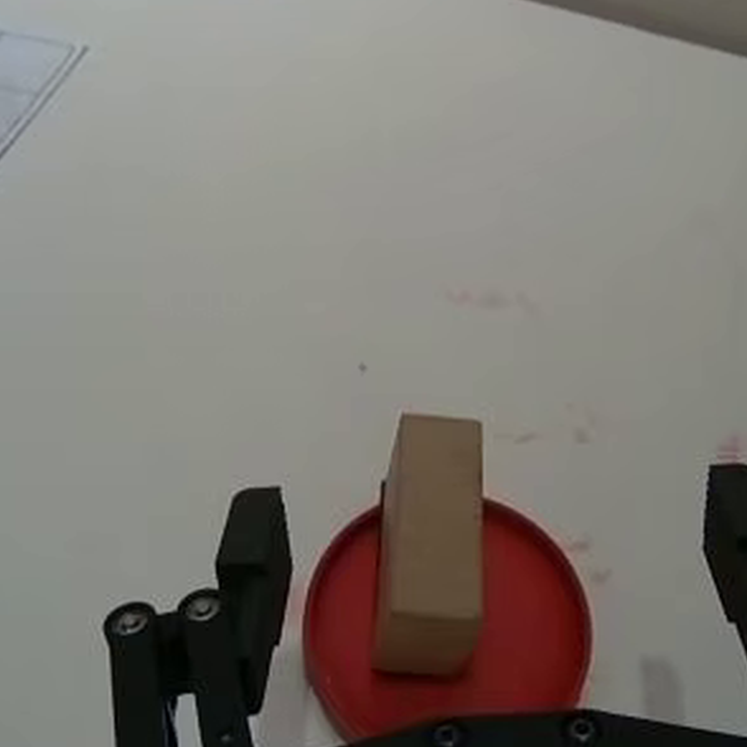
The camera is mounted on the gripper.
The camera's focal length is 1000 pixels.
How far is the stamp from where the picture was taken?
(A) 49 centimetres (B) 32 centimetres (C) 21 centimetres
C
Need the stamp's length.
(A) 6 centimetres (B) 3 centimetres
A
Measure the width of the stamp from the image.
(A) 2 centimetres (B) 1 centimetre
A
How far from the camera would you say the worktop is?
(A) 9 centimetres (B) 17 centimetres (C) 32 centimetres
C
